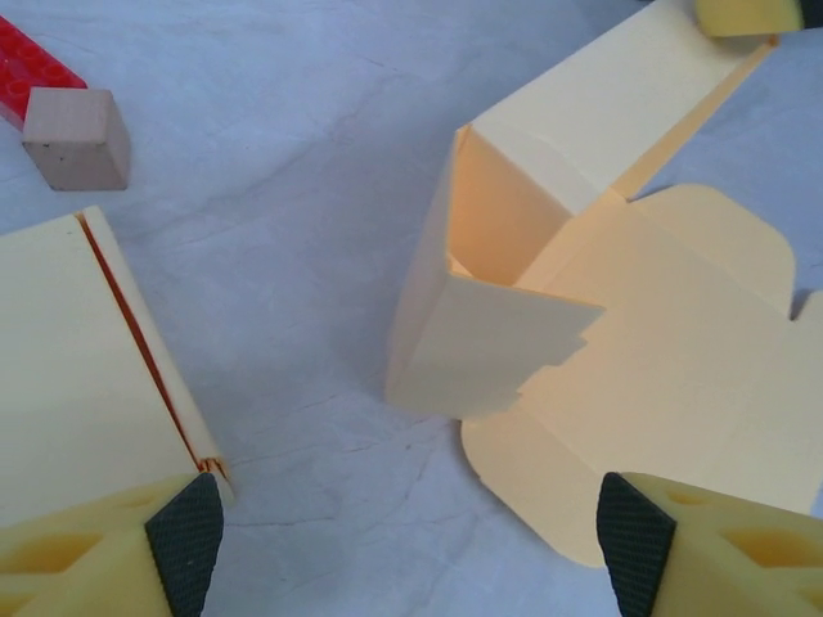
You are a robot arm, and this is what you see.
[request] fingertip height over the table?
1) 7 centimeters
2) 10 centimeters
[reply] 2) 10 centimeters
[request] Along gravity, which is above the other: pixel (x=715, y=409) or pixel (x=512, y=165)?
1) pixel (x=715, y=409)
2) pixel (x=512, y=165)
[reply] 2) pixel (x=512, y=165)
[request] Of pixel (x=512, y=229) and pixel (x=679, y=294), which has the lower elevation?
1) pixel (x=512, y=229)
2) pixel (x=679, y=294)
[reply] 2) pixel (x=679, y=294)
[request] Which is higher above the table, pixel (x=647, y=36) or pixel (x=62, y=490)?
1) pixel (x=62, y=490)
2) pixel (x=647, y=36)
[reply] 2) pixel (x=647, y=36)
